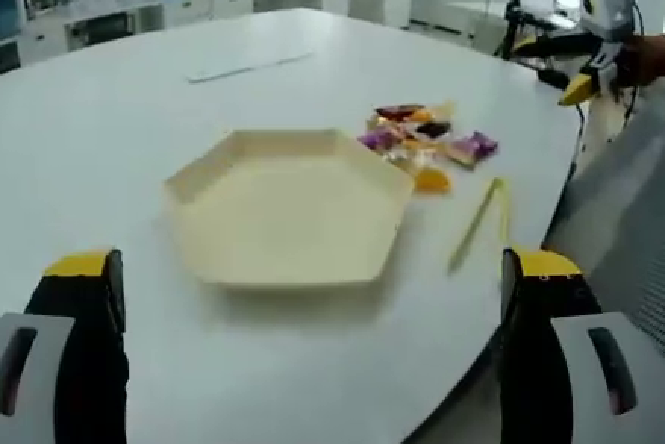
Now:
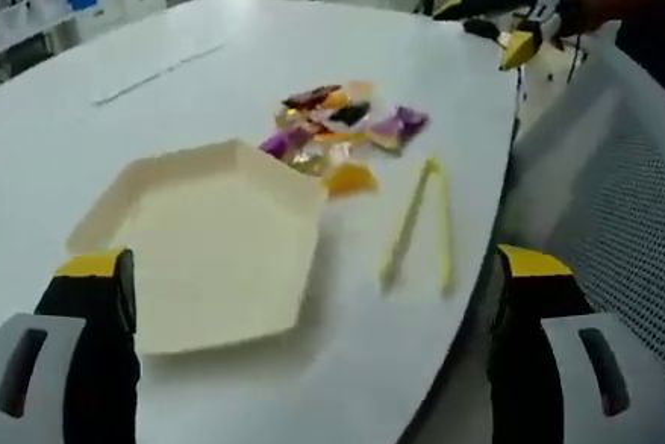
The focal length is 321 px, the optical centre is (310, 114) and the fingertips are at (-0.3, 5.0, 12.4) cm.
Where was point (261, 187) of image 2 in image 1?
[354, 171]
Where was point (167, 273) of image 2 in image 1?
[257, 227]
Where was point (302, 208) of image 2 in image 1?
[391, 192]
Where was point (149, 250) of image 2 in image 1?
[241, 206]
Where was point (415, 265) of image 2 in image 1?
[474, 261]
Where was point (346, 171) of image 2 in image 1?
[426, 174]
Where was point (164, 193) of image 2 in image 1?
[262, 163]
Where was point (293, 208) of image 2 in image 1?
[383, 191]
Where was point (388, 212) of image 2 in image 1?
[458, 214]
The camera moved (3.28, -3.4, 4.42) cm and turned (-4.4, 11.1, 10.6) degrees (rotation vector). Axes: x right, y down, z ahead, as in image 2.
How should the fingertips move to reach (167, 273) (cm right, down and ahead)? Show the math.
Same point in image 1: (257, 227)
Lens distortion: too large to triangulate
Depth by eye ≈ 20.8 cm
Right of the camera ≈ -11.1 cm
Down from the camera ≈ 12.3 cm
From the fingertips = (right, down, depth) − fingertips = (-11.1, 12.3, 20.8) − (-0.3, 5.0, 12.4) = (-10.8, 7.3, 8.4) cm
Between the fingers? no
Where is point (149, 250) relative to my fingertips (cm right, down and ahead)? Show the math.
Same point in image 1: (241, 206)
Lens distortion: too large to triangulate
Depth by eye ≈ 22.5 cm
Right of the camera ≈ -13.4 cm
Down from the camera ≈ 11.3 cm
From the fingertips = (right, down, depth) − fingertips = (-13.4, 11.3, 22.5) − (-0.3, 5.0, 12.4) = (-13.1, 6.3, 10.1) cm
Between the fingers? no
